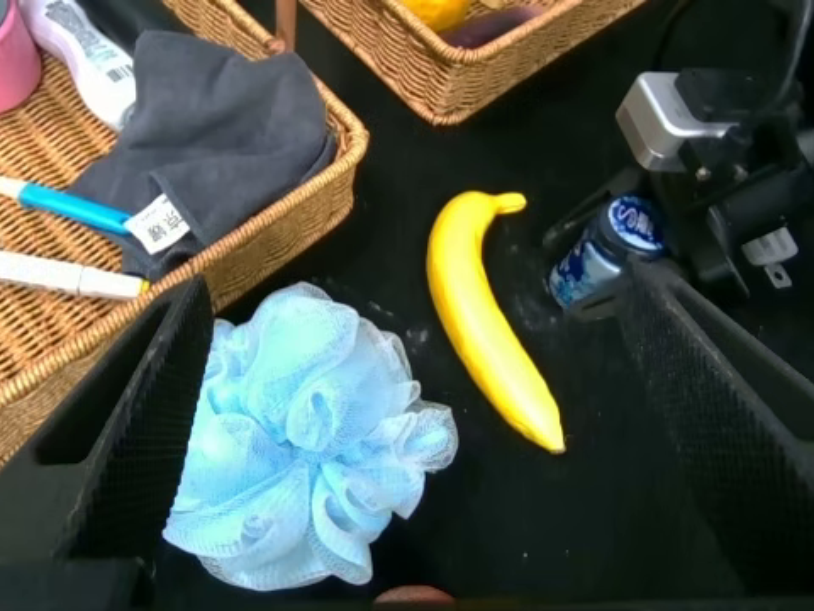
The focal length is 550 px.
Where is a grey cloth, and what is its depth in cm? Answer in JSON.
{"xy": [228, 141], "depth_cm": 33.9}
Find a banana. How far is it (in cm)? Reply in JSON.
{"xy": [499, 364], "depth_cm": 33.0}
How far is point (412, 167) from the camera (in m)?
0.416
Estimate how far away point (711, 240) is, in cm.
28.5
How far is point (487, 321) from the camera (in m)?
0.338
